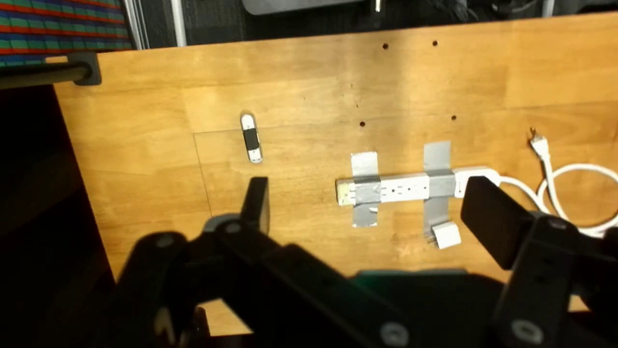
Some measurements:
sensor-to-white power strip at pixel column 405, row 188 distance: 0.629 m
the point at column 492, row 99 distance from lens: 0.603 m
viewer distance to the wooden table at pixel column 299, row 97: 0.604 m
the small white charger cube at pixel column 448, row 235 range from camera: 0.681 m
point-to-point distance the white power strip at pixel column 405, row 188–the wooden table at pixel column 299, row 97: 0.245 m
